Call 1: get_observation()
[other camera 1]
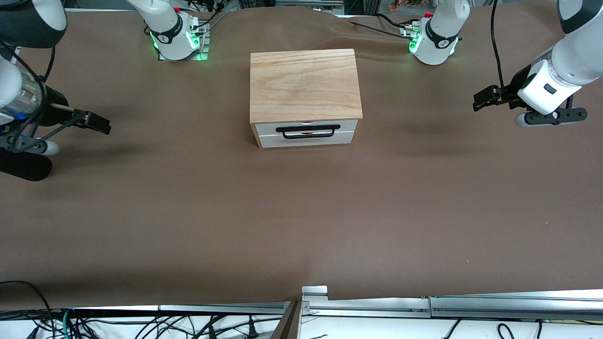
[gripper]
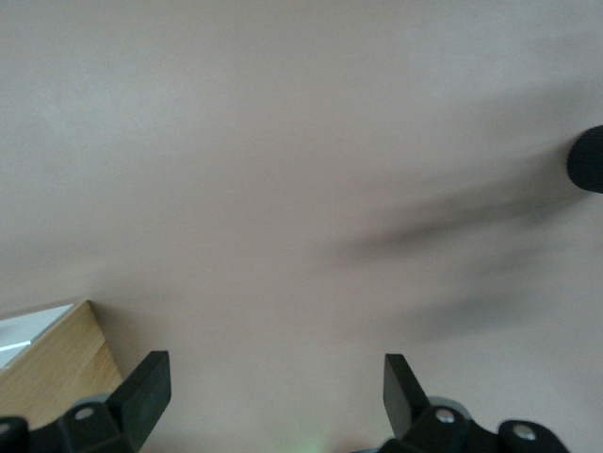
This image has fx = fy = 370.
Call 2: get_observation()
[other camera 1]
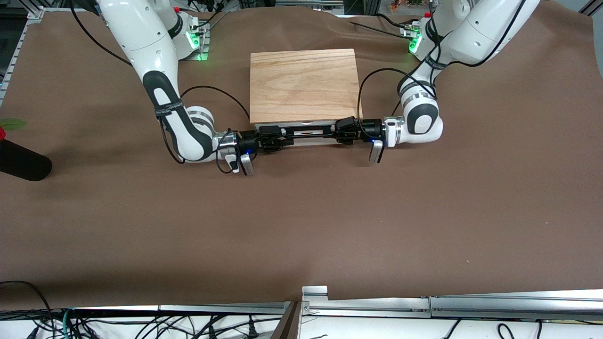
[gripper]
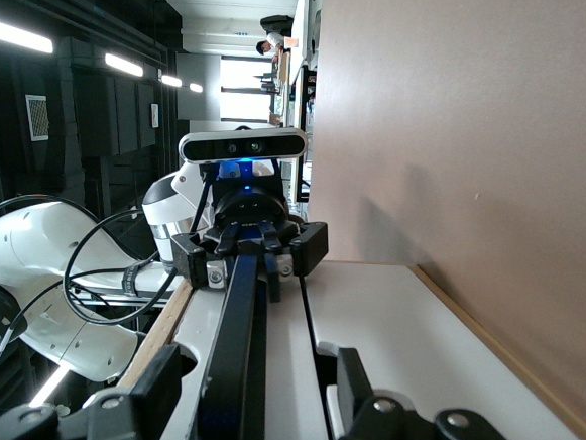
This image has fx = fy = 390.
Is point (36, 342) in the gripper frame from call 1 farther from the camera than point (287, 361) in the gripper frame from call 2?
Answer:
Yep
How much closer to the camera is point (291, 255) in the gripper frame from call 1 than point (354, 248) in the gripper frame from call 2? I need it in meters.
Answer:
0.087 meters
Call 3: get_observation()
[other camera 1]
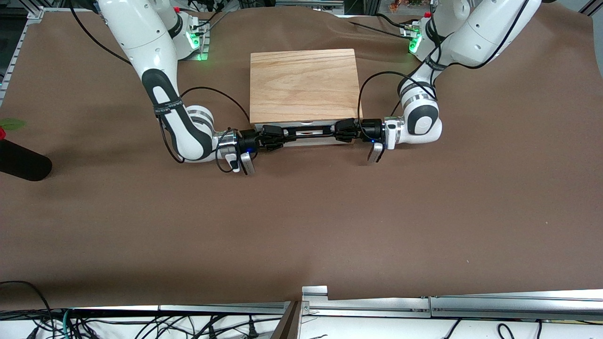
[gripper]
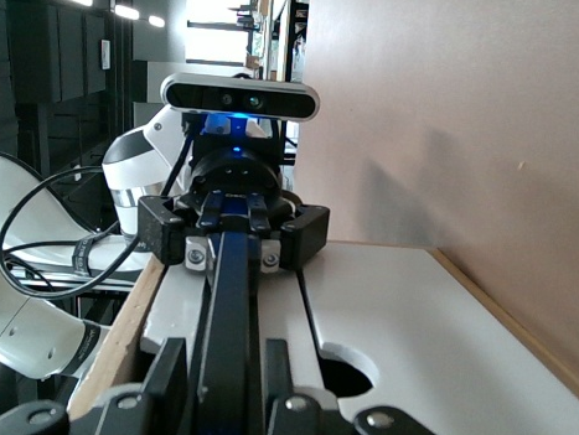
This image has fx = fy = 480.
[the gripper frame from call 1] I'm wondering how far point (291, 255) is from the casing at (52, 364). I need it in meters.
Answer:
0.337 meters
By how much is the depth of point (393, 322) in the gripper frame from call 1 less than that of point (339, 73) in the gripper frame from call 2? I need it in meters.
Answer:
0.245 meters
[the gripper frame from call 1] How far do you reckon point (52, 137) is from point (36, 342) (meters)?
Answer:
0.266 meters
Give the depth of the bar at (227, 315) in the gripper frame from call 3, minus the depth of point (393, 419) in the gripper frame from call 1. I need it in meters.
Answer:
0.031 meters
